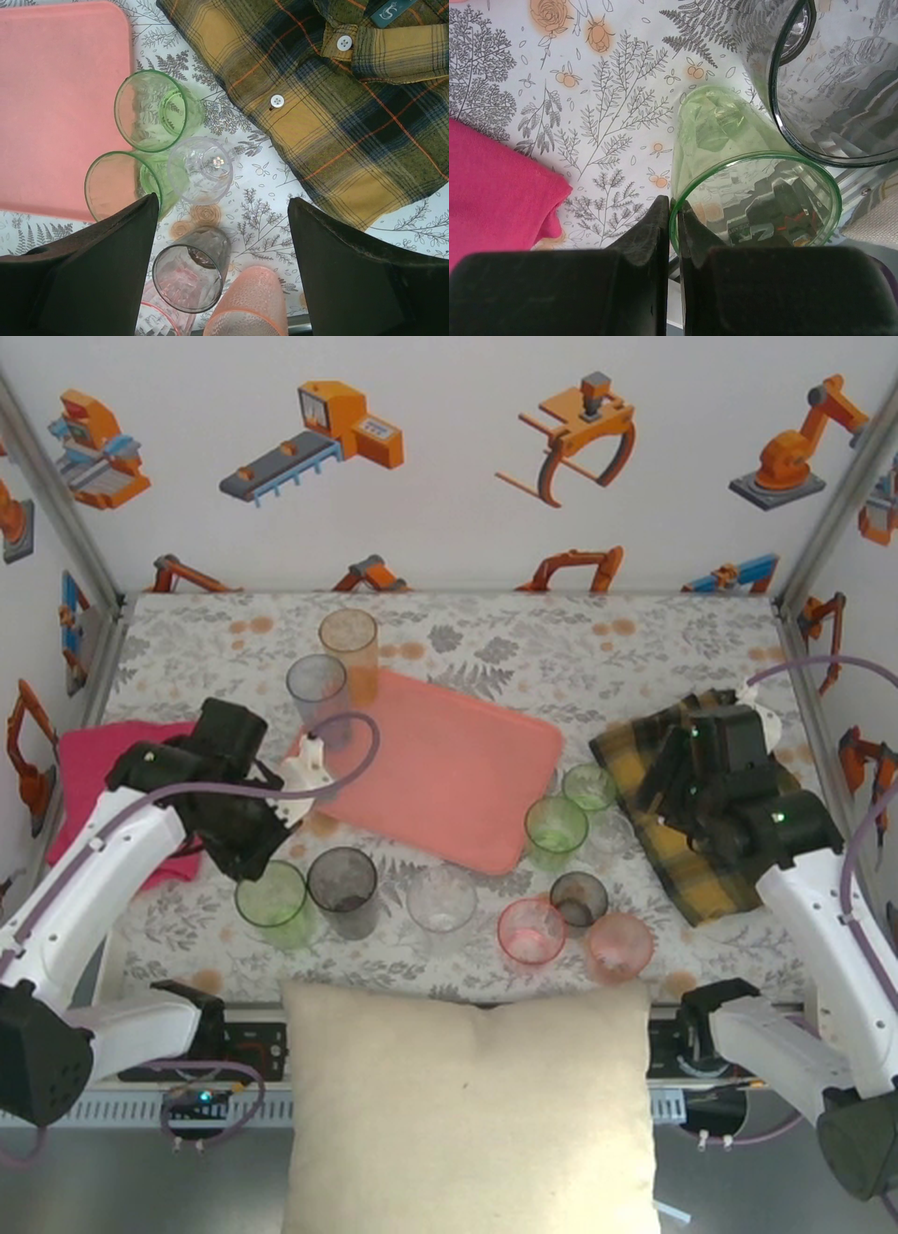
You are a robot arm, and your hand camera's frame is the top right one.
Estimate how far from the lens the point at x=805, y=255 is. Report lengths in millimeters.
33 mm
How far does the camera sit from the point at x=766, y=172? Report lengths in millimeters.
169 mm
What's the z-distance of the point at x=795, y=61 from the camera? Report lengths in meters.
0.224 m
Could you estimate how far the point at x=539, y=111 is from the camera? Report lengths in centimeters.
24.7 cm
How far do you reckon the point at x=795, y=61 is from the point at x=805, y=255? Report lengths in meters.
0.232 m
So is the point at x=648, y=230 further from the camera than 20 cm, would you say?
No
